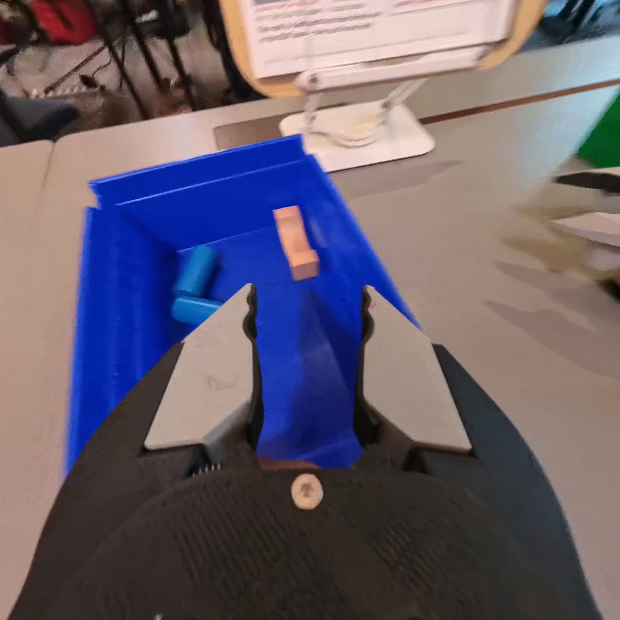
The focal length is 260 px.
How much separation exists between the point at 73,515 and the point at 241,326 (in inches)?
2.46

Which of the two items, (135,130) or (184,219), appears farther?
(135,130)

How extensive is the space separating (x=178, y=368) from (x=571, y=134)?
0.656m

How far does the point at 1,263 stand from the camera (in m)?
0.333

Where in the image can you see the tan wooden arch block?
[295,242]

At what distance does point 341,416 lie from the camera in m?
0.240

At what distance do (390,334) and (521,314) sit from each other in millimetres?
272

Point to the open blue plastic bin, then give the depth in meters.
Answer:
[100,302], 0.202 meters

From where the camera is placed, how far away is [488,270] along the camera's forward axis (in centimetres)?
30.9

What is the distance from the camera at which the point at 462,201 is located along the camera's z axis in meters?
0.363

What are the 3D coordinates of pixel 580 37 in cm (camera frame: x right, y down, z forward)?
(238.8, -240.8, 230.0)

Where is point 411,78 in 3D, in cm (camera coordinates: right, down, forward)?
(11.7, -26.7, 30.1)

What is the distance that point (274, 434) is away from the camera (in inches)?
9.22

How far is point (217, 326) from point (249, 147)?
0.240 m

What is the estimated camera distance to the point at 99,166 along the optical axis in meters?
0.422

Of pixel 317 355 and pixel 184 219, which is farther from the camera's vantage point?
pixel 184 219

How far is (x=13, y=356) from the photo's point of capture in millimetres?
276

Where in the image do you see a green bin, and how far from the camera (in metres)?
(604, 134), 0.360 metres

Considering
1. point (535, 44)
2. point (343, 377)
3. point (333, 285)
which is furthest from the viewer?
point (535, 44)

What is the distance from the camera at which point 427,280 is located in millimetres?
305
